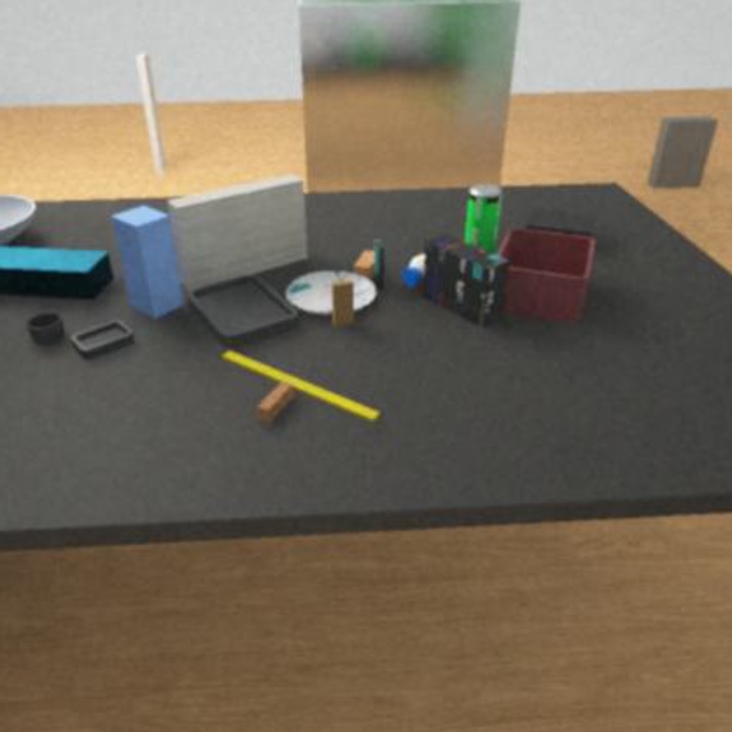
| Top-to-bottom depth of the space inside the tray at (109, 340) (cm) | 1.1cm |
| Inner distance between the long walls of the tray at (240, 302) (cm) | 10.6cm |
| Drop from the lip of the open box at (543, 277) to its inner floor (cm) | 7.1cm |
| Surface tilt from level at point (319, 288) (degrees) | 2° |
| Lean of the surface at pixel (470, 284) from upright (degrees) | 0° |
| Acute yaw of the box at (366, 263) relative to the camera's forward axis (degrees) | 17° |
